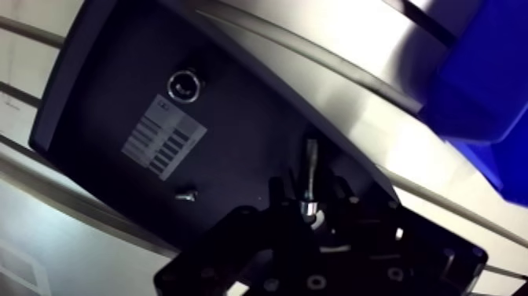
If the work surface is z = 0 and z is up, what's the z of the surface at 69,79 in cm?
2.2 centimeters
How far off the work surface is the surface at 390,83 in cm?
0.0 centimeters
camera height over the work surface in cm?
16.0 centimeters
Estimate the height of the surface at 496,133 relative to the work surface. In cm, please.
7.1 centimeters
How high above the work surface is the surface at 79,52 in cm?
2.3 centimeters
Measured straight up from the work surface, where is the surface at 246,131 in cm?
0.0 centimeters
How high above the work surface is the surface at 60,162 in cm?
1.9 centimeters
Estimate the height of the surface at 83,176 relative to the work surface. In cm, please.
1.7 centimeters
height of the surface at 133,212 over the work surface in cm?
1.7 centimeters
